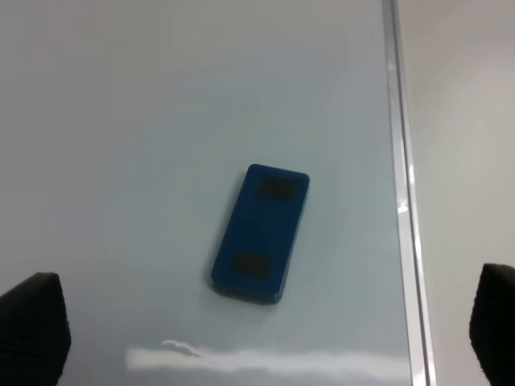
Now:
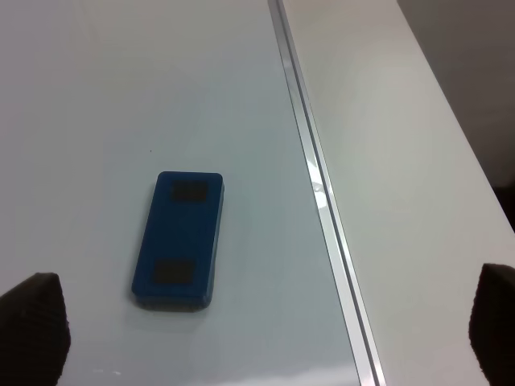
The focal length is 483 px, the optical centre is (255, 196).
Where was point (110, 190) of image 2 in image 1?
[202, 174]
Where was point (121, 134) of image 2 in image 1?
[218, 121]
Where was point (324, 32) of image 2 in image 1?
[433, 37]
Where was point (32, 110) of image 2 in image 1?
[140, 86]
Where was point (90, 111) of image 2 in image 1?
[192, 93]
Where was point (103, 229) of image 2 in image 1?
[192, 211]
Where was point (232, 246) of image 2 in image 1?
[310, 247]
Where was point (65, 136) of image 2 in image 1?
[167, 115]
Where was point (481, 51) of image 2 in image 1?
out of view
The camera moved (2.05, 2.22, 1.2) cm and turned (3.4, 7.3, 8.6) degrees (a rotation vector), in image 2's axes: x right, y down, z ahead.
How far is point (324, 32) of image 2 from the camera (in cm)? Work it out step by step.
In image 1: (433, 37)
Lens distortion: small
Corrected for the turn = (433, 37) rotated by (-3.4, -7.3, -8.6) degrees = (342, 54)
Disparity in y = 54 - 32 = 22 px
Pixels from centre = 54 - 196 = -142 px
Depth = (focal length × move down - pixels from centre × move ahead) / disparity = (483 × 2.22 - (-142) × 1.2) / 22 = (1072.26 - (-170.4)) / 22 = 1242.66 / 22 = 56.5 cm
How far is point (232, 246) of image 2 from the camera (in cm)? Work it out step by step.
In image 1: (310, 247)
Lens distortion: small
Corrected for the turn = (310, 247) rotated by (-3.4, -7.3, -8.6) degrees = (258, 271)
Disparity in x = 258 - 232 = 26 px
Pixels from centre = 258 - 255 = 3 px
Depth = (focal length × move right - pixels from centre × move ahead) / disparity = (483 × 2.05 - 3 × 1.2) / 26 = (990.15 - 3.6) / 26 = 986.55 / 26 = 37.9 cm
